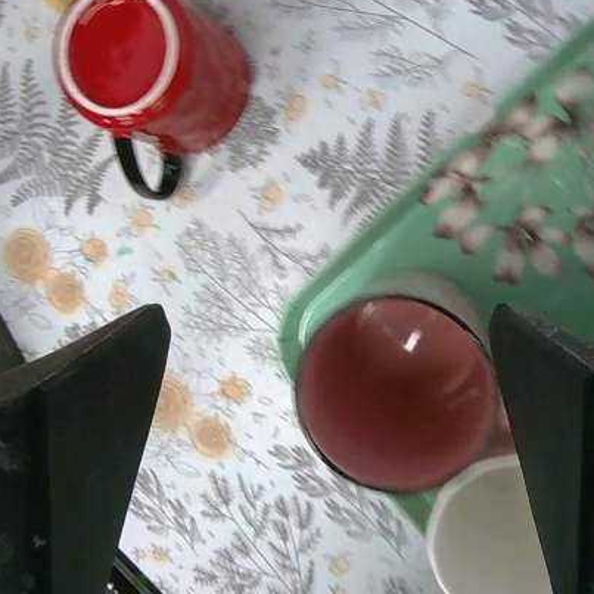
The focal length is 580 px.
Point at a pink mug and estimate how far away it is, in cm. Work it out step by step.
Pixel: (397, 391)
Endpoints: (339, 313), (455, 475)
Apparent size = √((455 - 339)² + (475 - 313)²) = 199 px
Real size ≈ 8.3 cm
Distance from the camera = focal length × real size / apparent size = 580 × 8.3 / 199 = 24.2 cm
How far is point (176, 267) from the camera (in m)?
0.394
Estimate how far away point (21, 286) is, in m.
0.420
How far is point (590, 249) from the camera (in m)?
0.333
